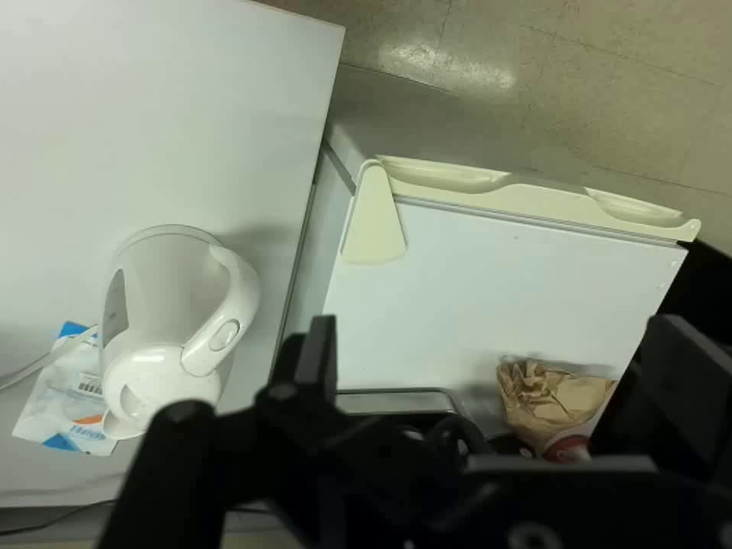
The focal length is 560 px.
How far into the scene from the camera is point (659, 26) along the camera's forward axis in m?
1.644

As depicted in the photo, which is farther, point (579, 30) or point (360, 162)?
point (579, 30)

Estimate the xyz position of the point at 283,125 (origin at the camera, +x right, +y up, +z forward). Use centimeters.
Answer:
(-10.3, 18.6, 70.2)

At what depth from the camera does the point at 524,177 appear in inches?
29.53

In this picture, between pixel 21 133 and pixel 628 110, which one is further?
pixel 628 110

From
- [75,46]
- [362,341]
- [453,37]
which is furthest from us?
[453,37]

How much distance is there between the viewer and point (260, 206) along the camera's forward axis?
0.744 metres

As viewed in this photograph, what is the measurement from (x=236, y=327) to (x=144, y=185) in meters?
0.232

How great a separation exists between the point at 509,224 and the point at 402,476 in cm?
69.6

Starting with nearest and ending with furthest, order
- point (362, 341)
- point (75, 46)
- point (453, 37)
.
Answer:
point (75, 46) < point (362, 341) < point (453, 37)

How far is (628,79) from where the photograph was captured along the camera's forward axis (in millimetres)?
1697

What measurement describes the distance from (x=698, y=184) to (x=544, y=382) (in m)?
1.471

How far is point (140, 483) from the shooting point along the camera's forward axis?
90 millimetres

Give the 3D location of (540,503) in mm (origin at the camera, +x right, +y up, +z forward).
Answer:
(26, -35, 83)

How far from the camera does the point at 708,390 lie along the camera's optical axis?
5.00 inches

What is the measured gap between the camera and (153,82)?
0.646m

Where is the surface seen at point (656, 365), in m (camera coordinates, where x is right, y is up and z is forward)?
(0.080, -0.025, 0.151)

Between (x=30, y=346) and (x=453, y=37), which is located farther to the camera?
(x=453, y=37)

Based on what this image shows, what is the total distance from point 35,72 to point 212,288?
29.6 centimetres

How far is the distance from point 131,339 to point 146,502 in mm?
526

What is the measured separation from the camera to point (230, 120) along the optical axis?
685 mm

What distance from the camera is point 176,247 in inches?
28.80

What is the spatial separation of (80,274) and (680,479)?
76.2cm
